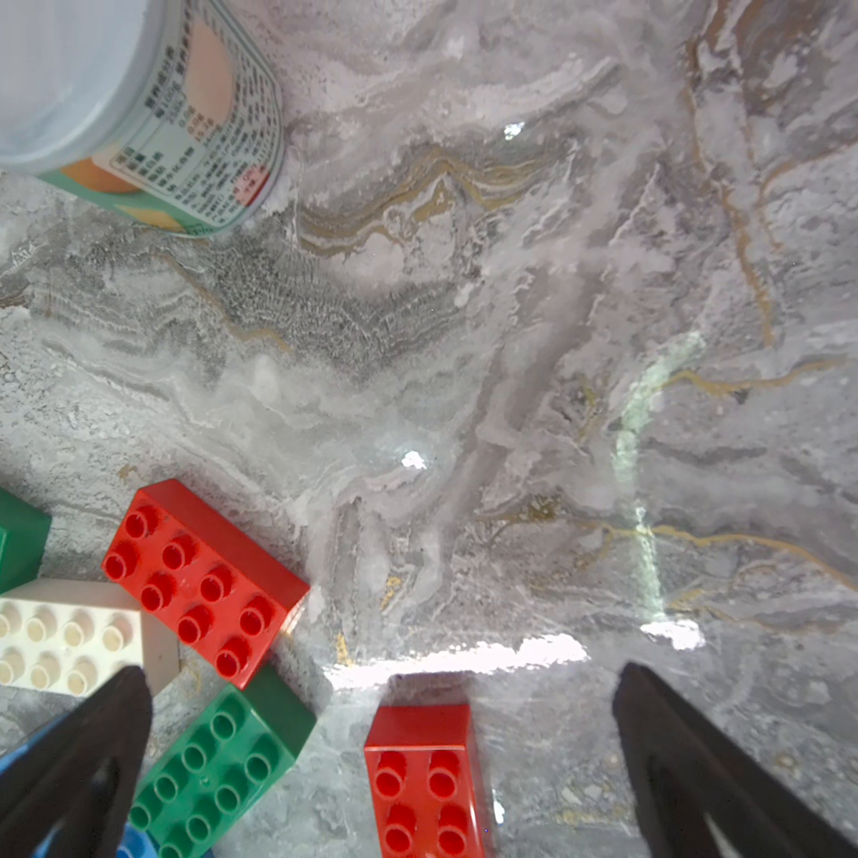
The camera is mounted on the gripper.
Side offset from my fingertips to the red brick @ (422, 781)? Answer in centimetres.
About 1.3 cm right, I think.
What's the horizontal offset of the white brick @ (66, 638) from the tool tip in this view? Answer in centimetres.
It comes to 10.9 cm left.
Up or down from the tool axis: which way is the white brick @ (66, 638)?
You'd move down.
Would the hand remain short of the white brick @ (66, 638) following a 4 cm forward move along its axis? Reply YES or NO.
YES.
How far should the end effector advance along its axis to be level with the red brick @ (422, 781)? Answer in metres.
0.021 m along the approach axis.
